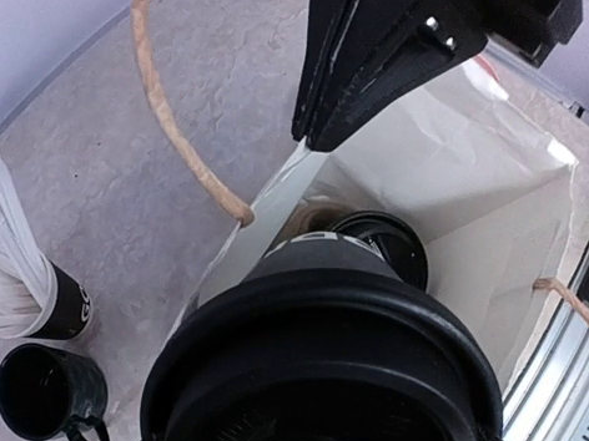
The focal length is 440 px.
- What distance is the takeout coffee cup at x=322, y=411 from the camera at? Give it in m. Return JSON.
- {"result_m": 0.078}
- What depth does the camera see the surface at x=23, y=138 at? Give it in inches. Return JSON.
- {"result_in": 20.5}
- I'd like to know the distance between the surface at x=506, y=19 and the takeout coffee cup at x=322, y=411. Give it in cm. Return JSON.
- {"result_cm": 12.8}
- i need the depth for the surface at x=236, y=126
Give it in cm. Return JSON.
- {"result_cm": 50.8}
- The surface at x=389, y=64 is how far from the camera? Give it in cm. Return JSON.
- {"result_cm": 14.2}
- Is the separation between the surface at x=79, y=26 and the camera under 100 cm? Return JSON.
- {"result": true}
